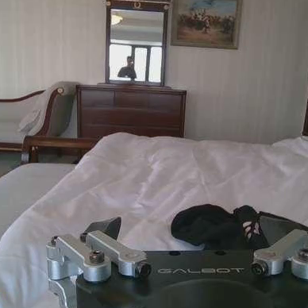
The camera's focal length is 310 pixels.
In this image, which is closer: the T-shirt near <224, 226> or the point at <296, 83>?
the T-shirt near <224, 226>

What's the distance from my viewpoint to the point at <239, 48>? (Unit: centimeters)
roughly 365.0 centimeters

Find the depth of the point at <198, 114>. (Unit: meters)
roughly 3.833 meters

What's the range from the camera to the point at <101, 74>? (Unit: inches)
roughly 147.6 inches

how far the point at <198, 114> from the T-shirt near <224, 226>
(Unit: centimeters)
roughly 326.5 centimeters

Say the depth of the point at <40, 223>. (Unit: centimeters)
roughly 66.7 centimeters

